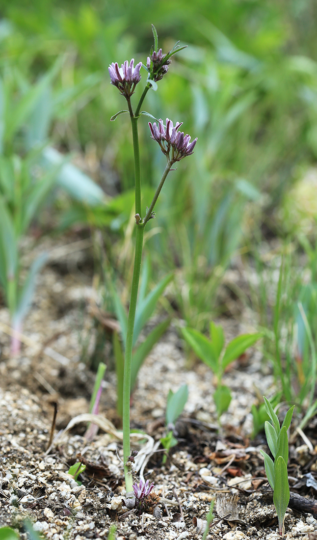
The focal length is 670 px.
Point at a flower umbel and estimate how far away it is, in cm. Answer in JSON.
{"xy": [172, 140], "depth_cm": 28.7}
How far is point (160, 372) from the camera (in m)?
0.475
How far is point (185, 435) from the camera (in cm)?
39.6
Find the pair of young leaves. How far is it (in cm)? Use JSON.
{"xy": [279, 461], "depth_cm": 30.4}
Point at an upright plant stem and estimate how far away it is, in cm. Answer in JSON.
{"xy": [133, 302], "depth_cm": 31.3}
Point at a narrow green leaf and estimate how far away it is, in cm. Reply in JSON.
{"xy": [118, 372], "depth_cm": 38.4}
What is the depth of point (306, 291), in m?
0.419
